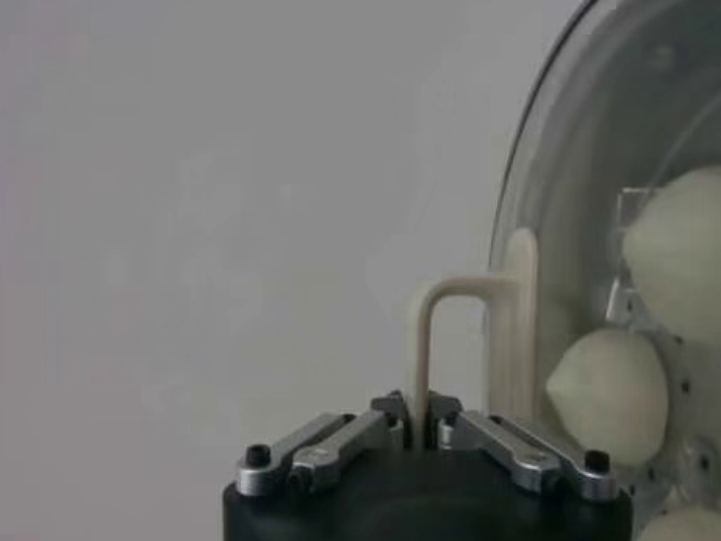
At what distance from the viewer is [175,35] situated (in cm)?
48.9

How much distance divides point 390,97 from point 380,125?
28 millimetres

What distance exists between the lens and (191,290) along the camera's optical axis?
528 millimetres

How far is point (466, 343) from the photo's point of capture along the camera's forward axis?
542mm

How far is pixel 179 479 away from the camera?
1.824ft

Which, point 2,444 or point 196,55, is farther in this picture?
point 2,444

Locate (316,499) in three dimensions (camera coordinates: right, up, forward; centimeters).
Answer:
(-1.2, -6.4, 14.4)

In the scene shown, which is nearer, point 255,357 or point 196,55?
point 196,55

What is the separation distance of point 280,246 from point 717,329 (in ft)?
1.296

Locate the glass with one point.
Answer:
[718,252]

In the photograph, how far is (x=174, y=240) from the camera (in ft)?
1.691

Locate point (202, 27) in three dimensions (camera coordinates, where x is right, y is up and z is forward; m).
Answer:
(-0.146, 0.226, 0.488)

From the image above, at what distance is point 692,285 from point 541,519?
123 millimetres

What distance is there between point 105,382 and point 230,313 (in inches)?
5.64

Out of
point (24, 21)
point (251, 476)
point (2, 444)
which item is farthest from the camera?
point (2, 444)

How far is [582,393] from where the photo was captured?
10.55 inches

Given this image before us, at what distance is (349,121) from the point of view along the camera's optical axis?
50.4 cm

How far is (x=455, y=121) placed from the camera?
500 millimetres
